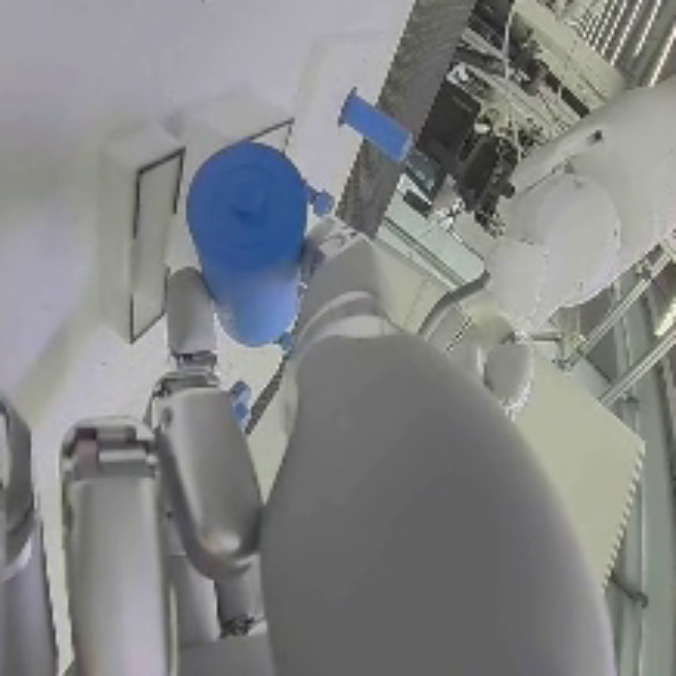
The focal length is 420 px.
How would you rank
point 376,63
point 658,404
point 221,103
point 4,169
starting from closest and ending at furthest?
1. point 4,169
2. point 221,103
3. point 376,63
4. point 658,404

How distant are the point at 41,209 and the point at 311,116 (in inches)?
5.93

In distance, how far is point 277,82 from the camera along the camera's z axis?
0.162 meters

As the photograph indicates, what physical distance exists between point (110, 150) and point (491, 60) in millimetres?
807

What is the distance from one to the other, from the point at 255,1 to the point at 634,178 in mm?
330

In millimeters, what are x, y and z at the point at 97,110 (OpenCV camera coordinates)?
(-58, -46, 87)

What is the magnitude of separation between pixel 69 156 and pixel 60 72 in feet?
0.059

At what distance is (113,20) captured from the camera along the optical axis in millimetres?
78

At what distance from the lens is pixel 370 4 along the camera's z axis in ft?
0.690

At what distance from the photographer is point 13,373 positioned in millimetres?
95

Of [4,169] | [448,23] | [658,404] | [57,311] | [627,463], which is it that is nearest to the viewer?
[4,169]

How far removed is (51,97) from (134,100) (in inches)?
1.08

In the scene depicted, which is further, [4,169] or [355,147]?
[355,147]

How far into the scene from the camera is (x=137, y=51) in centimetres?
9.0

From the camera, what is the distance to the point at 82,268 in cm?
10.6

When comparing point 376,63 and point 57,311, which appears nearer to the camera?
point 57,311

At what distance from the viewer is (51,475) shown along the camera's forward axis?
0.134m

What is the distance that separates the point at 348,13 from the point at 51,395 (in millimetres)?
194

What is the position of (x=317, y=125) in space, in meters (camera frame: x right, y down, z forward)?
(-0.009, -0.092, 0.218)

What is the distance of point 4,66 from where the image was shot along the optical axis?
2.30 inches

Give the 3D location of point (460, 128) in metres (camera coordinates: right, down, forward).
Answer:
(0.492, -0.663, 1.569)

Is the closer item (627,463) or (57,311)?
(57,311)

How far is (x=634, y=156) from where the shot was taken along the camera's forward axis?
0.301 metres
